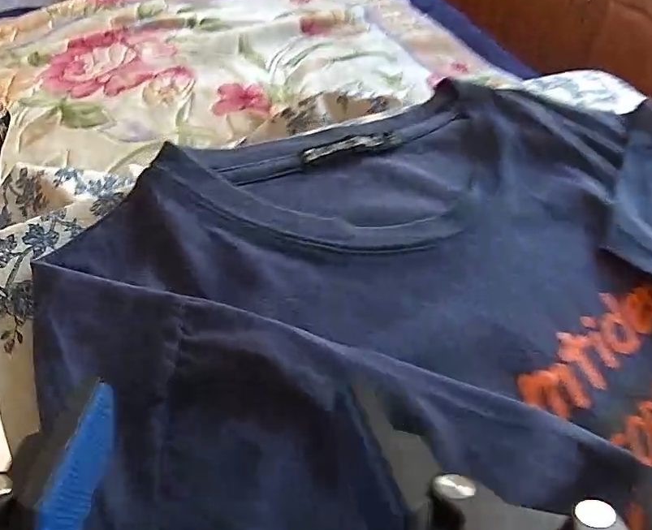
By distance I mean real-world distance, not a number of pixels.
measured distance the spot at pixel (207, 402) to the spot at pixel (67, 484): 9.0cm.
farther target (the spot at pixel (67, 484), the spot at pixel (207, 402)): The spot at pixel (207, 402).
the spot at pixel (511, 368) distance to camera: 19.7cm.
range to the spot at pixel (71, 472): 7.7cm.
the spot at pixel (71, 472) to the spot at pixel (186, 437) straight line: 8.3cm.
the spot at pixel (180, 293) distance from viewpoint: 19.1cm.
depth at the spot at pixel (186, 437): 15.7cm.
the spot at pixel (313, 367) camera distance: 17.2cm.
